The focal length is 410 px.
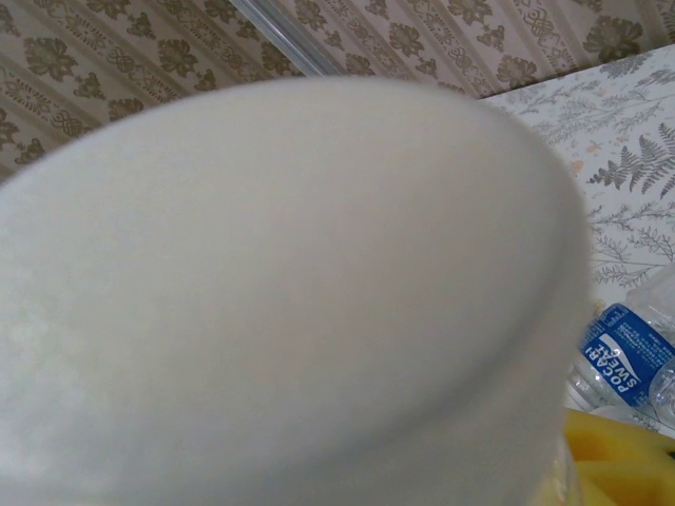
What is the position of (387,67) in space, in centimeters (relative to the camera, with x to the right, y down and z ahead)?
(9.1, -35.7, 79.2)

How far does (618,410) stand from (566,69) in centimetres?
50.7

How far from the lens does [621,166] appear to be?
43.8cm

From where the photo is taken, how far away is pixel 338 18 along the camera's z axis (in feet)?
2.442

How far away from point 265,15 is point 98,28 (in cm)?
29.3

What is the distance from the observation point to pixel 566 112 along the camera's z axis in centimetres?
54.7

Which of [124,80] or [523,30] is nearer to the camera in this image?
[523,30]

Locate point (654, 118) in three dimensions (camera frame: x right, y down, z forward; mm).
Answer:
(340, -145, 441)

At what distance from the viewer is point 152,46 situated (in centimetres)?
71.6

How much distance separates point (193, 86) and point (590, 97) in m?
0.646

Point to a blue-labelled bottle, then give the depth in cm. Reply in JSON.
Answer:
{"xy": [622, 358], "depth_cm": 28.1}

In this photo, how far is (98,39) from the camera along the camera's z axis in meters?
0.673

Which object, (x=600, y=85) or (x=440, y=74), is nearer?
(x=600, y=85)

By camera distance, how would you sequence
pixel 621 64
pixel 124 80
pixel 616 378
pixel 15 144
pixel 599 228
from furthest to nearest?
pixel 124 80
pixel 15 144
pixel 621 64
pixel 599 228
pixel 616 378

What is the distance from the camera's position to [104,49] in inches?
26.75

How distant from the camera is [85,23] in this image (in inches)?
26.10

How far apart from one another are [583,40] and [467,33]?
164 millimetres

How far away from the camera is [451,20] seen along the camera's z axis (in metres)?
0.627
